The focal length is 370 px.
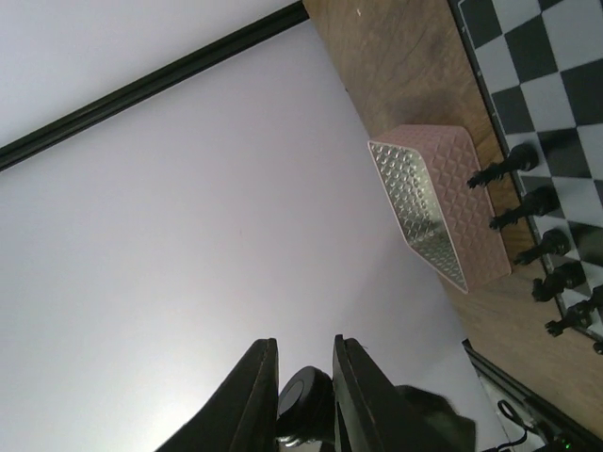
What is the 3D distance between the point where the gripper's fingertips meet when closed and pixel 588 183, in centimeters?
21.1

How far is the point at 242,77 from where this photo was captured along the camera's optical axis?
0.739 meters

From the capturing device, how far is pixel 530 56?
0.208 meters

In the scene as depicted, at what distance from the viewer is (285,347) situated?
72.9 cm

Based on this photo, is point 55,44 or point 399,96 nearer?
point 399,96

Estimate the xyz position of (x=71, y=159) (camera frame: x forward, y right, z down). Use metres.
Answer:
(0.742, -0.466, -0.135)

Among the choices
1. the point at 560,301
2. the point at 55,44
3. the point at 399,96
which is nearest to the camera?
the point at 560,301

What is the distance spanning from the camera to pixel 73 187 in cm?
74.2

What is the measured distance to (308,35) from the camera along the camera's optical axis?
735 mm

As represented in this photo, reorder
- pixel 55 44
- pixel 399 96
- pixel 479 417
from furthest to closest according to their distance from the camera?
pixel 479 417 > pixel 55 44 > pixel 399 96

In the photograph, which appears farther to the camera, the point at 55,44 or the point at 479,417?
the point at 479,417

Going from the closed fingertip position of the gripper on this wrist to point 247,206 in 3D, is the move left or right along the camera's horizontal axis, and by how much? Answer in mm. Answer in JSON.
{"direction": "left", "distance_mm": 106}

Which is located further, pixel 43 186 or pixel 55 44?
pixel 43 186

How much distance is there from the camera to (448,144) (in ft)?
1.115

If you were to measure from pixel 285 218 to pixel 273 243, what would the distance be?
5.4 centimetres

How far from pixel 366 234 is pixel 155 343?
47.6 centimetres

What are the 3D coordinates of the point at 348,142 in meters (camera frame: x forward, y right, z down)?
(0.729, 0.096, -0.165)

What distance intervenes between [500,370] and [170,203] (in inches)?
25.88

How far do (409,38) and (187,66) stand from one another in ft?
1.643

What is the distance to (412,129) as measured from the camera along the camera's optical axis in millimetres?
426

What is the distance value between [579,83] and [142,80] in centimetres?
72.2

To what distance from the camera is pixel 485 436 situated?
71.9cm

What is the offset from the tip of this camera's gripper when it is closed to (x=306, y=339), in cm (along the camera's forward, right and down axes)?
(63.3, 1.2, 19.1)

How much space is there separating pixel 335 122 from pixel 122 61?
1.327ft

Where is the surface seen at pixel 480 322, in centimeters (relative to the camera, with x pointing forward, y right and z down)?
(55.7, 27.7, 14.8)

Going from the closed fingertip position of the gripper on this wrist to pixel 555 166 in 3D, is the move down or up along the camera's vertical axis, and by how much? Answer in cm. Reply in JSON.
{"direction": "up", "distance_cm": 7.2}

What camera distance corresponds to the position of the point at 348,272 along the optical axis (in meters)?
0.727
